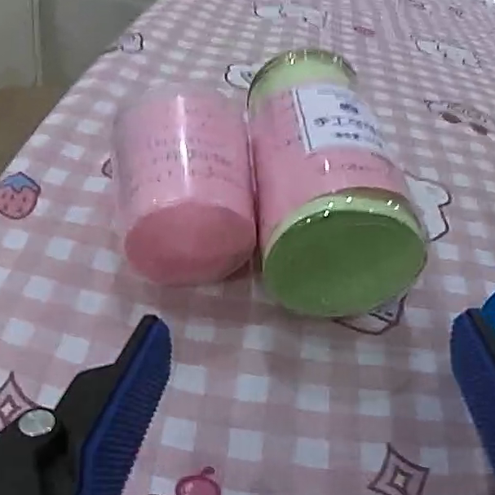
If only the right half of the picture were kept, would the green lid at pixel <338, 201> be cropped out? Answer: no
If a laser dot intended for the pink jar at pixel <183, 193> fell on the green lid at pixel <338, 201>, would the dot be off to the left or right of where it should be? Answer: right
